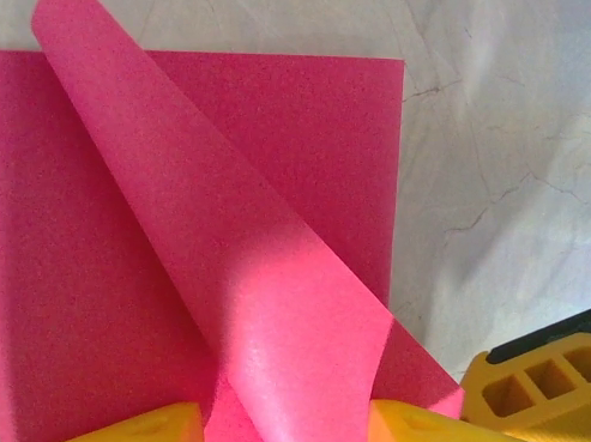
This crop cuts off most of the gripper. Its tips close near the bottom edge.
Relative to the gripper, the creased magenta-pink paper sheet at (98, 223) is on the left.
